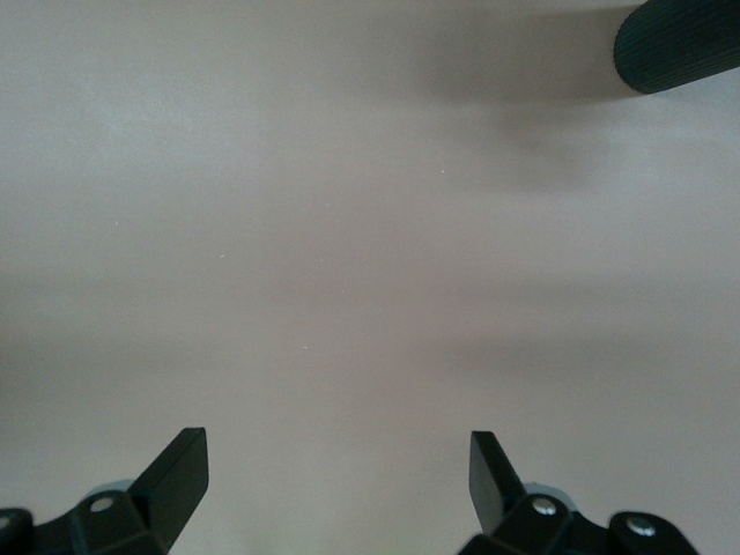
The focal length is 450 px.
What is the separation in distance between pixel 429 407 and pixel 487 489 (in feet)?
1.558

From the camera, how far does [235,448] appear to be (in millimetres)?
598

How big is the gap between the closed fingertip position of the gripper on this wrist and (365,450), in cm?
46.8

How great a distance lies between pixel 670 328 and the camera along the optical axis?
1.857 feet

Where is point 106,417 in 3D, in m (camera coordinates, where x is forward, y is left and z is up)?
(0.588, 0.353, -0.184)

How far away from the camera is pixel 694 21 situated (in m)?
0.368

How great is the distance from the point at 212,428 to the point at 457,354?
338 millimetres

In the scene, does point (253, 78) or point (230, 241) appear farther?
point (230, 241)

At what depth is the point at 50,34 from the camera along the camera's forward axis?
492 millimetres

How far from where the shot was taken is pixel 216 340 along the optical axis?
22.29 inches

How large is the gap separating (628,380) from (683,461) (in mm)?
150

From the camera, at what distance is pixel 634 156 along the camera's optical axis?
0.522m

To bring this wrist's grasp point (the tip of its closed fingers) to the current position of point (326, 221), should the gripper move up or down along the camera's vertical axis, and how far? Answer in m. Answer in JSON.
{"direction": "up", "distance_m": 0.129}

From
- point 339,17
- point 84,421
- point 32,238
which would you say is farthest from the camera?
point 84,421

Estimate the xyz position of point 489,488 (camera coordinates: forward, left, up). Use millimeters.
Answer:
(123, -32, -58)

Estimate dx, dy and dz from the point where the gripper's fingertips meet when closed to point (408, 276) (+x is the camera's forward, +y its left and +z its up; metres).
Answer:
(0.387, -0.055, 0.063)

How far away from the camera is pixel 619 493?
61.4cm

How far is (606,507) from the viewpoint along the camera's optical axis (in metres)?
0.619

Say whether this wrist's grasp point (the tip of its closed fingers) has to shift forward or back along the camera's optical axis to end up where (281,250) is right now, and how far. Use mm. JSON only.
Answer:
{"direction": "forward", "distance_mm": 379}

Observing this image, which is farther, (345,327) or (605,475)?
(605,475)

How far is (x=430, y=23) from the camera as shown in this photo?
0.492m

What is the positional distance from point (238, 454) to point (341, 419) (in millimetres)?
149

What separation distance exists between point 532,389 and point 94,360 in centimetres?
56.8

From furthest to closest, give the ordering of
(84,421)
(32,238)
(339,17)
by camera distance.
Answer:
(84,421) → (32,238) → (339,17)

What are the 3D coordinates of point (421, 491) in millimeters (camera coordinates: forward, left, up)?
(613, -67, -293)

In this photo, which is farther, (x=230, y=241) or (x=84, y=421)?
(x=84, y=421)

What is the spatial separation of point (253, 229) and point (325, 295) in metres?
0.117
